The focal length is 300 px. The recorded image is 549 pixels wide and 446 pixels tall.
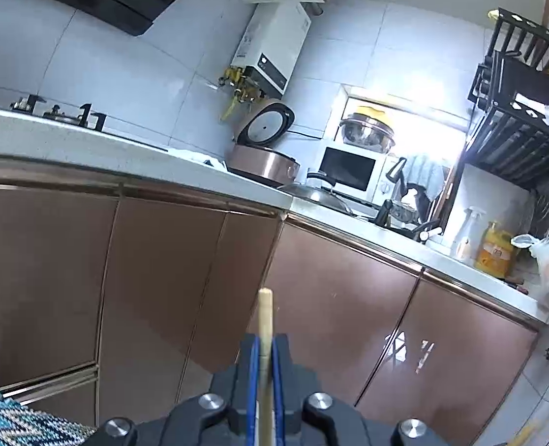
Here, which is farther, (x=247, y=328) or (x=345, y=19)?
(x=345, y=19)

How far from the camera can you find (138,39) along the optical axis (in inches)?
32.74

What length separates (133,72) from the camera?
876 millimetres

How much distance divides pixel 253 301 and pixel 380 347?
16.98 inches

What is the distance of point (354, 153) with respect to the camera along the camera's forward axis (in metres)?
1.406

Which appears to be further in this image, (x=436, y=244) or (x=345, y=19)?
(x=345, y=19)

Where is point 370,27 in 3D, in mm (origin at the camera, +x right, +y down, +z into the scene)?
(555, -1164, 1437)

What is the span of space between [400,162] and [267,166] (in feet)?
1.845

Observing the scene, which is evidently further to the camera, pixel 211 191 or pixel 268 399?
pixel 211 191

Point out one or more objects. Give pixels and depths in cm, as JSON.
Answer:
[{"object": "wooden chopstick", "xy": [265, 315], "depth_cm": 11.9}]

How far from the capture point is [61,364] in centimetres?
36.3

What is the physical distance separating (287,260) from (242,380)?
860mm

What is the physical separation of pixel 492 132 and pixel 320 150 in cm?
85.0

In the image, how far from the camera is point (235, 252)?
0.769 m

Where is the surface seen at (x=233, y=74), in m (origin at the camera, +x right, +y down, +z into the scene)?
(-0.179, -0.680, 1.254)

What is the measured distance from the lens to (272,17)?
117.9 centimetres

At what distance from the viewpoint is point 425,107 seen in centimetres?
133.2

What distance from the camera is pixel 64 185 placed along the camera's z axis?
0.316 m
